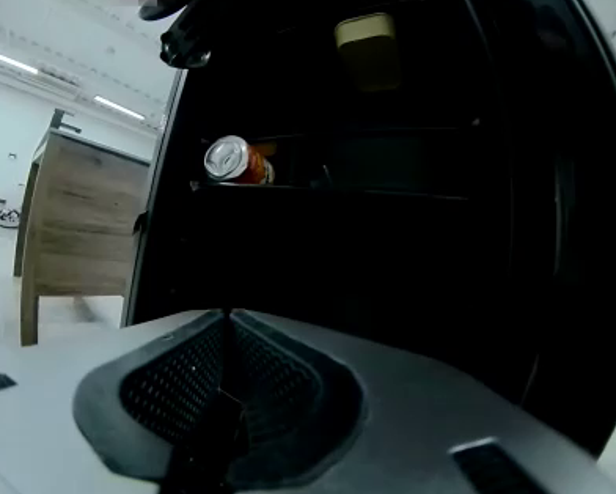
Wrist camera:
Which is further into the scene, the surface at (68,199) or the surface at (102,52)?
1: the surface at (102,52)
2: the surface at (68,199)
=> 1
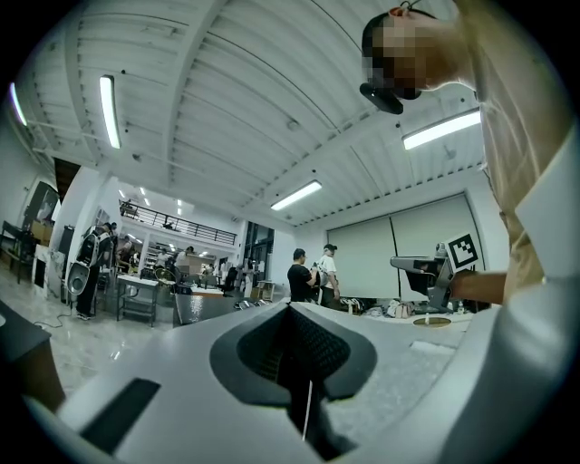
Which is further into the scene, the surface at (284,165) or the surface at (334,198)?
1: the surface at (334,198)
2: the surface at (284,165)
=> 1
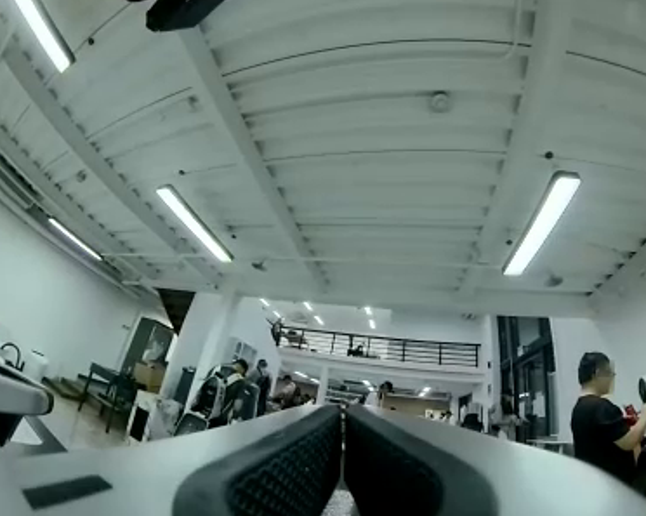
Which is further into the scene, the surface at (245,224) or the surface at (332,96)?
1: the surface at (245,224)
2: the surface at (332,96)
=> 1
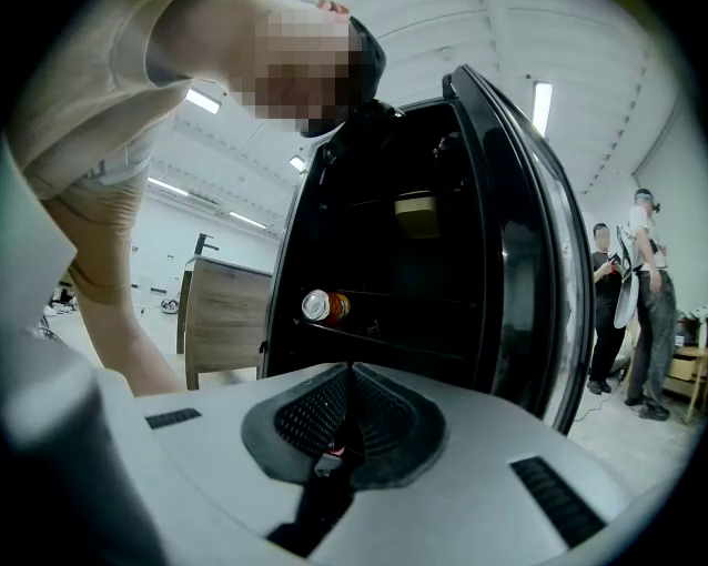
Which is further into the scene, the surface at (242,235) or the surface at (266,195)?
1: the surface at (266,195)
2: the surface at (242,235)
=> 2
